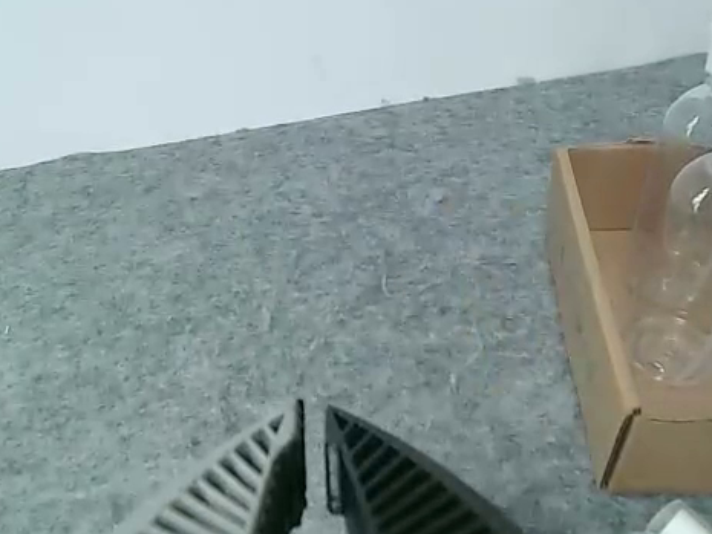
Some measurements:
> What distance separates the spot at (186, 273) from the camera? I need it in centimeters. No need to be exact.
About 32 cm.
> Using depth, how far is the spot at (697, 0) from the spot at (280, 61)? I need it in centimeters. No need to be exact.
About 26 cm.
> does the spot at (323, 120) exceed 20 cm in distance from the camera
Yes.
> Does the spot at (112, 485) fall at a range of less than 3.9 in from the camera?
No.
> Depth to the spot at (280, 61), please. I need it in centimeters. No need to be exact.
About 42 cm.
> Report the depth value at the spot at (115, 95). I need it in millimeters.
About 418 mm.
